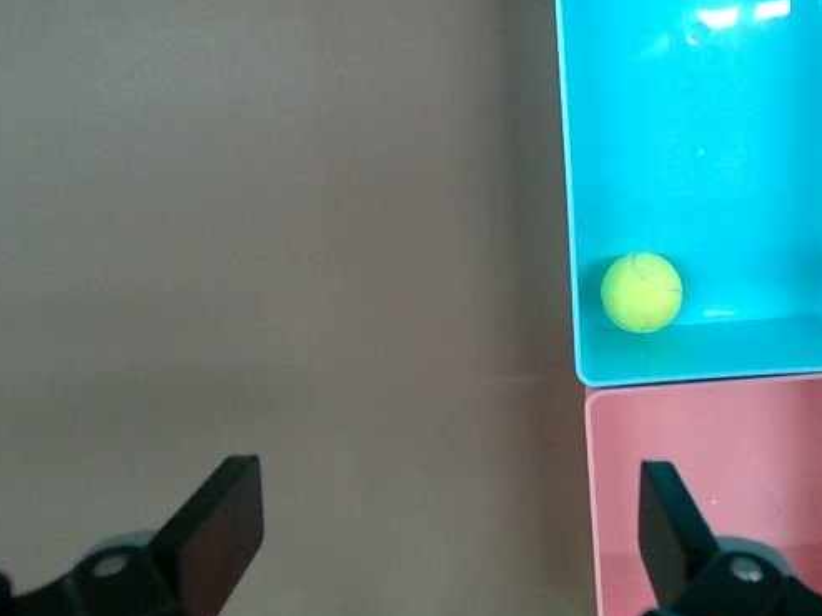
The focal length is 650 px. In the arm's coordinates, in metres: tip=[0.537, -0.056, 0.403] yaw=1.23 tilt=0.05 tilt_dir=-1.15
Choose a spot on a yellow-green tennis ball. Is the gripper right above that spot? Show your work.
Yellow-green tennis ball: at (639, 287)
Going straight down, the gripper lands at: (499, 237)
Offset right in the picture ≈ 0.112 m
Offset up in the picture ≈ -0.032 m
Picture right, in the arm's axes = (cos(yaw), sin(yaw)) = (cos(1.23), sin(1.23)) = (0.334, 0.942)
Picture up, in the arm's axes = (-sin(yaw), cos(yaw)) = (-0.942, 0.334)
Move = offset right × picture right + offset up × picture up = 0.112 × (0.334, 0.942) + (-0.032) × (-0.942, 0.334) = (0.068, 0.095) m
Goal = tip + move = (0.537, -0.056) + (0.068, 0.095) = (0.605, 0.039) m
Distance to move = √(0.068² + 0.095²) = 0.117 m
Lined up (within 0.02 m)? 0.117 ≥ 0.02, so no
